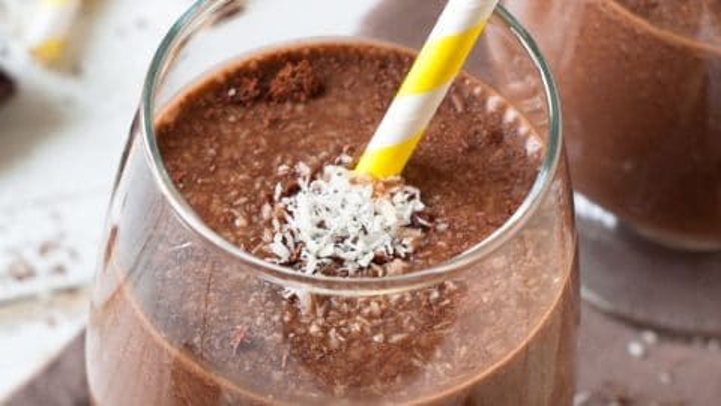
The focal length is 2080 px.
Edge to edge, how wide is the shredded coconut @ (x=343, y=221), in centimeters?
=> Somewhere near 2.2 cm.
